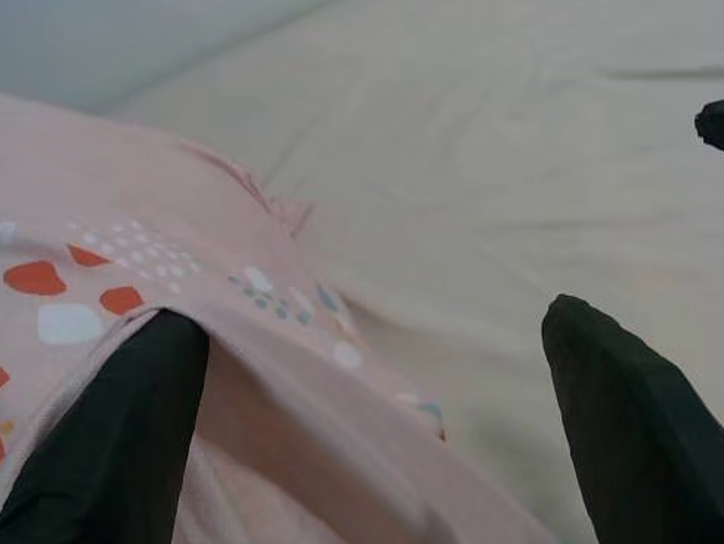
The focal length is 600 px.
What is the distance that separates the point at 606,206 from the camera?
1.826ft

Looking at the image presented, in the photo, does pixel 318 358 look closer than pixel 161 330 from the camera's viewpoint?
No

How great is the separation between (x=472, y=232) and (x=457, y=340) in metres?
0.117

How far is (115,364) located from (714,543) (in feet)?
0.240

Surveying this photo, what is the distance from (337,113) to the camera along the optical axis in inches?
27.95

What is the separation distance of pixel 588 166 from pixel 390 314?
25.3 cm

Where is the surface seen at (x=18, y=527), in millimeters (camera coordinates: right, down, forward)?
(-34, 26, 59)

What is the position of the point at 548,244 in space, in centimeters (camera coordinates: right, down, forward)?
(16.4, -2.5, 53.8)

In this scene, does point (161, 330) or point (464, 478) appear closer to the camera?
point (161, 330)

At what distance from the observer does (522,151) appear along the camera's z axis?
2.025ft

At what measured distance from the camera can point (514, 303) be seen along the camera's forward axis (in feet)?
1.652

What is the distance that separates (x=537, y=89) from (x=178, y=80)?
480mm

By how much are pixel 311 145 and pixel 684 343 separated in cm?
41.5

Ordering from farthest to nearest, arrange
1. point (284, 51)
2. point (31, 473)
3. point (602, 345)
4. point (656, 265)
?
1. point (284, 51)
2. point (656, 265)
3. point (602, 345)
4. point (31, 473)

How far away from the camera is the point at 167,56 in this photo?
0.839 meters

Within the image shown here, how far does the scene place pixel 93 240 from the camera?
28.4cm

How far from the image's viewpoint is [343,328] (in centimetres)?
43.2

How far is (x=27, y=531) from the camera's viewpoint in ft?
0.193

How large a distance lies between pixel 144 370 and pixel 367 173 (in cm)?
56.4

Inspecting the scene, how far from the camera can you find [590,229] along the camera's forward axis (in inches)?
21.32

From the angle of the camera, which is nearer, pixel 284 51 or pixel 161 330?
pixel 161 330

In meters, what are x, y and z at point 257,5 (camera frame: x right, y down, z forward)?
(-0.154, -0.394, 0.865)

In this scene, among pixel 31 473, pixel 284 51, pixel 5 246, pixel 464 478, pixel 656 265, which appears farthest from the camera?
pixel 284 51
